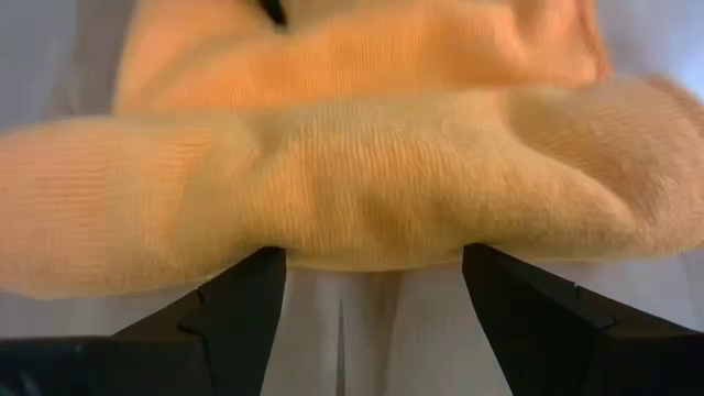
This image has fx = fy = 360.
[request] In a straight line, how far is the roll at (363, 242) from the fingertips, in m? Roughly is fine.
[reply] Distance is 0.01 meters.
